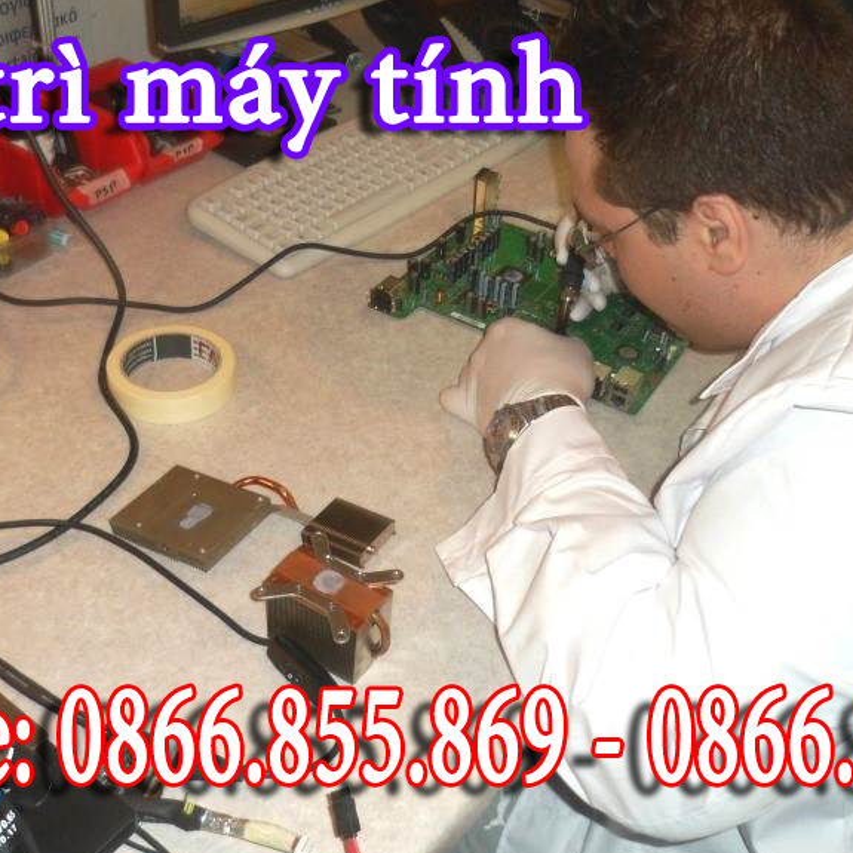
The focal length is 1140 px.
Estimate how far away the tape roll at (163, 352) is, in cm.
89.6
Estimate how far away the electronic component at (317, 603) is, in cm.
72.1
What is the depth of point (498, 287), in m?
1.02
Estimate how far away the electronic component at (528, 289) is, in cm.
103.3
